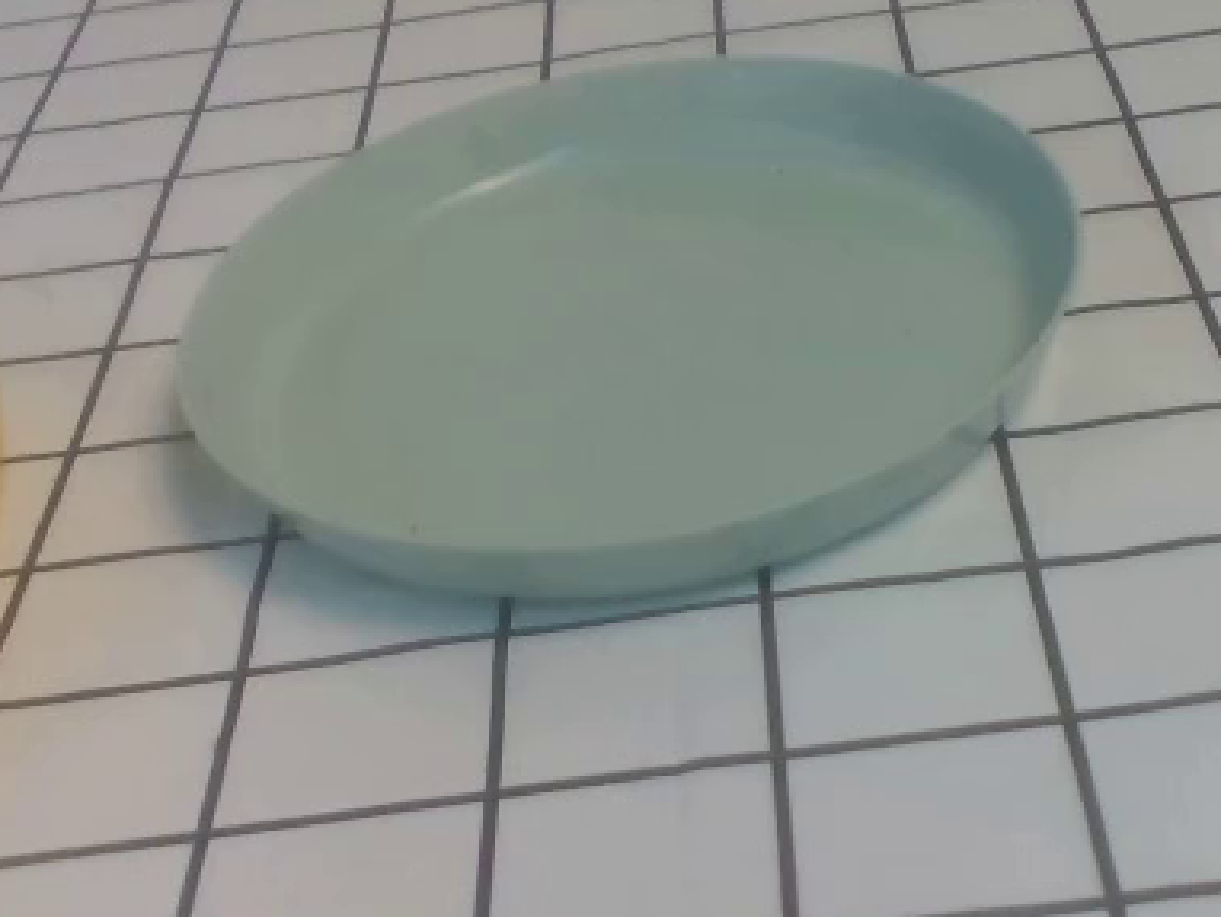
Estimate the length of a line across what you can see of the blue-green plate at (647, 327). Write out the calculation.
Actual size: about 18.3 cm
Edge pixels: (182, 405), (1074, 257)
Size in pixels = sqrt((1074 - 182)^2 + (405 - 257)^2) = 904 px
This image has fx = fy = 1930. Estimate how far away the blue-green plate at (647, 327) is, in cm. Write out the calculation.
Distance from the camera = focal length * actual size / size in pixels = 1930 * 18.3 / 904 = 39.1 cm
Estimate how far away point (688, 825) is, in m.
0.315
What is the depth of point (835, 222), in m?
0.440
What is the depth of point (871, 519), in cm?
35.8
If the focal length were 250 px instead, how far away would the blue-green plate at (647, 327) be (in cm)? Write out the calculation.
Distance from the camera = focal length * actual size / size in pixels = 250 * 18.3 / 904 = 5.1 cm
